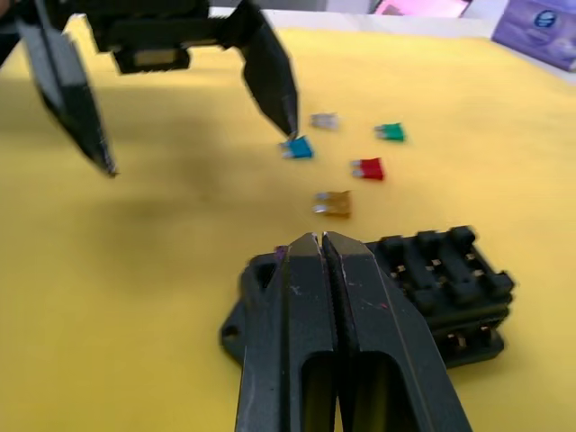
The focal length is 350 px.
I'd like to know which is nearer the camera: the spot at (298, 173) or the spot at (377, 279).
spot at (377, 279)
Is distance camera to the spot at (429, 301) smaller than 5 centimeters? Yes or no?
No.
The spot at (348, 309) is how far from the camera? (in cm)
6.5
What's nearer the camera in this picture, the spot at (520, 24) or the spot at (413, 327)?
spot at (413, 327)
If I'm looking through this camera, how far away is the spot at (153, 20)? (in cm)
14.5
